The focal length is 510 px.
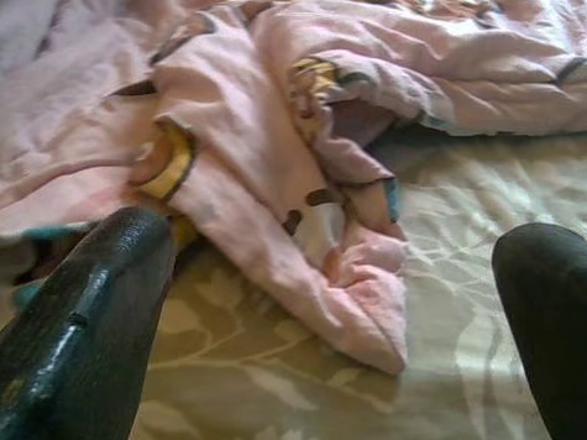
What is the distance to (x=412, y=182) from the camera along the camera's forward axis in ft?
1.32

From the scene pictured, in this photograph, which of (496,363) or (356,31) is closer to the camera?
(496,363)

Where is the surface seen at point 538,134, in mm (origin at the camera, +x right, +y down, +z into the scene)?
(224, -79, 451)

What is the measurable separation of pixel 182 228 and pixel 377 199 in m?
0.13

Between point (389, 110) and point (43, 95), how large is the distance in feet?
0.91

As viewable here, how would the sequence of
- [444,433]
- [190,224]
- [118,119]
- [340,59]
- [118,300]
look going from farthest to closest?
[118,119], [340,59], [190,224], [444,433], [118,300]

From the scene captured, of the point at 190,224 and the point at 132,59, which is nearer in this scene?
the point at 190,224

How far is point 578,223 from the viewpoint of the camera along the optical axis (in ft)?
1.27

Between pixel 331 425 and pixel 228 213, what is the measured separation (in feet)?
0.44

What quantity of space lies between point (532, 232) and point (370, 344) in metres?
0.20

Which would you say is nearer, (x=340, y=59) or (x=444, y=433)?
(x=444, y=433)

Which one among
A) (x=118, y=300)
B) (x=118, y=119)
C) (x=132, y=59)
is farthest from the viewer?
(x=132, y=59)

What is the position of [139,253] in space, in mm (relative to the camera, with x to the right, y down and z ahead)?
(-26, 6, 85)

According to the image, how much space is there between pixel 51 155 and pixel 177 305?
0.15m

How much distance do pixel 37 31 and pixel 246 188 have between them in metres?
0.30

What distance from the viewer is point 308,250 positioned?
0.32 metres

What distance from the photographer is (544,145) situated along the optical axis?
45.2 cm

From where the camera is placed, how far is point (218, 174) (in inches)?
11.94

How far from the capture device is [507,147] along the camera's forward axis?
44.4cm

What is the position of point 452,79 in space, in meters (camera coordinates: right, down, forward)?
(0.136, -0.120, 0.422)

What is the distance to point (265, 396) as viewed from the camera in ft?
0.94

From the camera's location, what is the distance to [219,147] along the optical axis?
12.13 inches

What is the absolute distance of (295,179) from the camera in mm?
332
